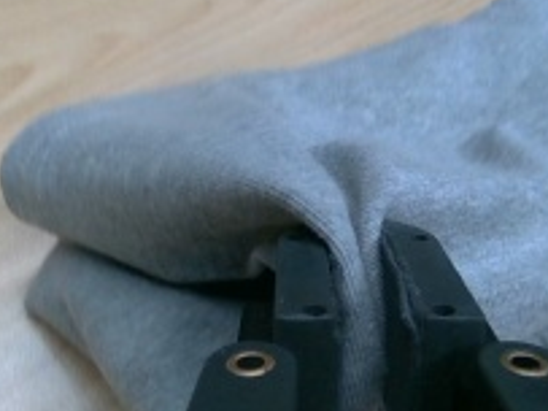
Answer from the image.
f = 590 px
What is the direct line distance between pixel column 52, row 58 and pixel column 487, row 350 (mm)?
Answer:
The distance is about 200 mm.
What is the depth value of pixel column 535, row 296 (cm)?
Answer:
12.0 cm from the camera.
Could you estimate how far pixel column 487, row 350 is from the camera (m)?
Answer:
Pixel column 487, row 350 sits about 0.071 m away.
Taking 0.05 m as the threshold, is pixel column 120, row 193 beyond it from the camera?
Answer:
yes
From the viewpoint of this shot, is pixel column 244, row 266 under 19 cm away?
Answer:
yes
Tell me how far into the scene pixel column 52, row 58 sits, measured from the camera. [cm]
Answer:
Depth: 22.3 cm.
